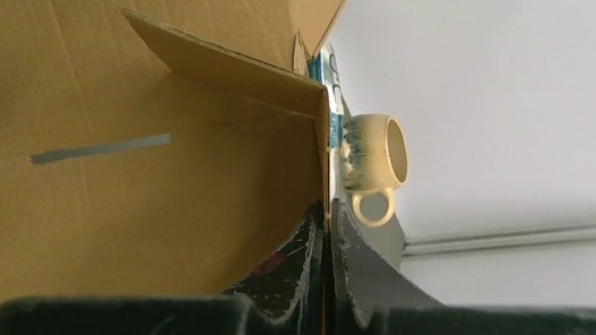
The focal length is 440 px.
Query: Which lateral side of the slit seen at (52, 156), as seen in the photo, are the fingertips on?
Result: Right
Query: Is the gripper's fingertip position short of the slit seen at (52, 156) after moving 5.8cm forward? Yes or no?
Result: No
